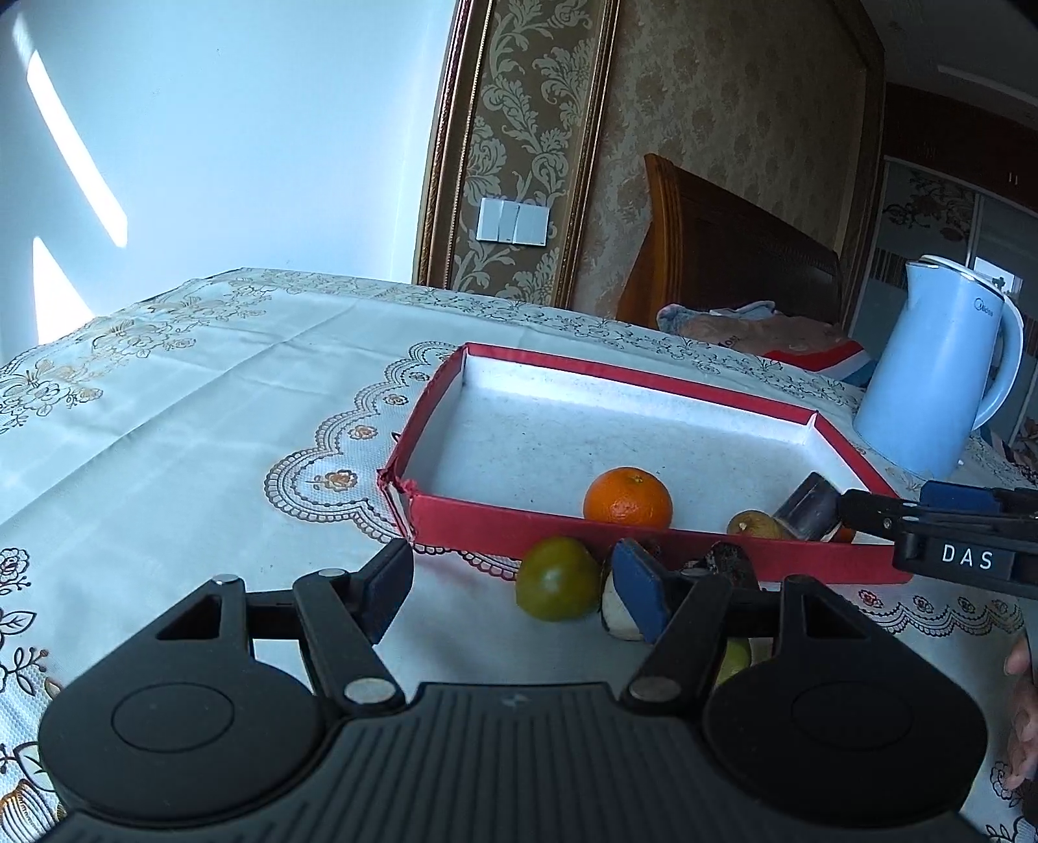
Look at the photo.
- the green fruit @ (560,578) width, estimated: 33 millimetres
- the wooden headboard @ (712,249) depth (from camera): 1311 millimetres
- spatial distance the blue kettle @ (924,402) to the wooden headboard @ (712,249): 1080 millimetres
- farther object (the blue kettle @ (924,402) | the green fruit @ (560,578)): the blue kettle
